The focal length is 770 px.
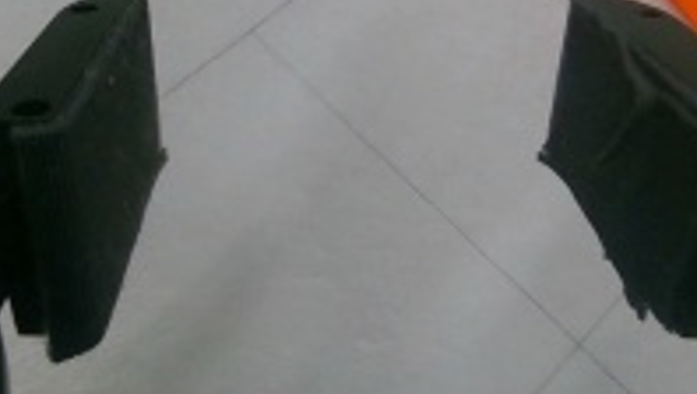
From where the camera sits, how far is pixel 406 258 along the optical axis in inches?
5.92

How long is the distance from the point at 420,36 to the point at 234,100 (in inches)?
1.73

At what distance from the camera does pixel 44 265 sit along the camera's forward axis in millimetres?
82

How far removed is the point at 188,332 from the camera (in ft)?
0.464

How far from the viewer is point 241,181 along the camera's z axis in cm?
15.3

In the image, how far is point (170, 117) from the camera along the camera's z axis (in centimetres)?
15.6

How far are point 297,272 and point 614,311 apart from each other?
0.199ft

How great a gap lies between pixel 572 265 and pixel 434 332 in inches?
1.21

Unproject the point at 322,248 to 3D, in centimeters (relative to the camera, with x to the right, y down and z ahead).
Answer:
(-0.5, 1.0, 15.0)

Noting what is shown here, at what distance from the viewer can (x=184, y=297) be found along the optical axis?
14.3 centimetres

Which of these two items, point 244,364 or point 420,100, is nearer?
point 244,364

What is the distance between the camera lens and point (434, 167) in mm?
158

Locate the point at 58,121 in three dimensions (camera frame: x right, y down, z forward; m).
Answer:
(-0.030, -0.008, 0.077)

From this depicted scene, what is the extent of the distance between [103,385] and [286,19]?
0.277ft

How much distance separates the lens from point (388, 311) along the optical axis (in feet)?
0.480

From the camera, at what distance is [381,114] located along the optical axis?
161 mm

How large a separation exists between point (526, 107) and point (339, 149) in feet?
0.136

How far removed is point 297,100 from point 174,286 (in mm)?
46

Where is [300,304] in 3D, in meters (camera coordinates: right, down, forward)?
(-0.009, 0.020, 0.145)
